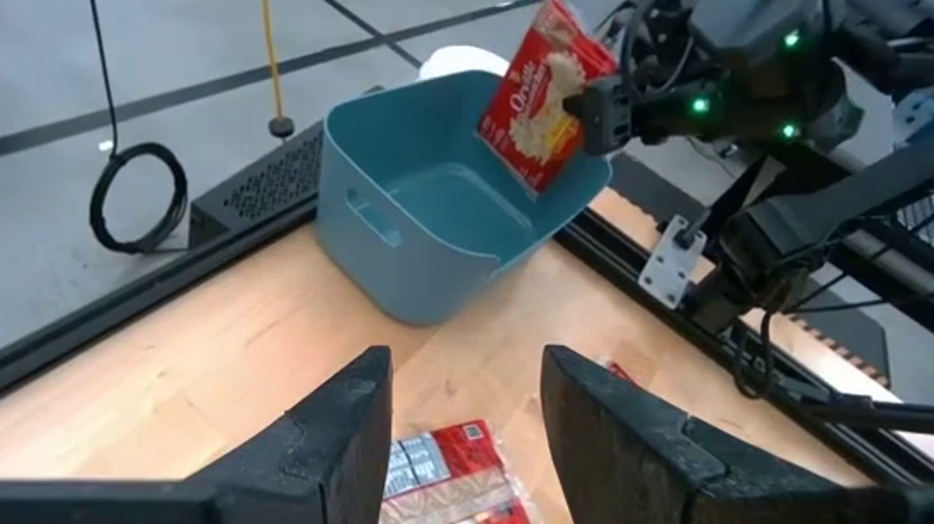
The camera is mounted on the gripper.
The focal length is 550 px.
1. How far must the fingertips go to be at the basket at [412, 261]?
31.1cm
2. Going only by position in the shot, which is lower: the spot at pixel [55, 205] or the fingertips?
the fingertips
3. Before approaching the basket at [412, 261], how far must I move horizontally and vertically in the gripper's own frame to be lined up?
left by 1.7cm, then down by 7.2cm
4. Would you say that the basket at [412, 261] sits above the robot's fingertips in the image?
yes
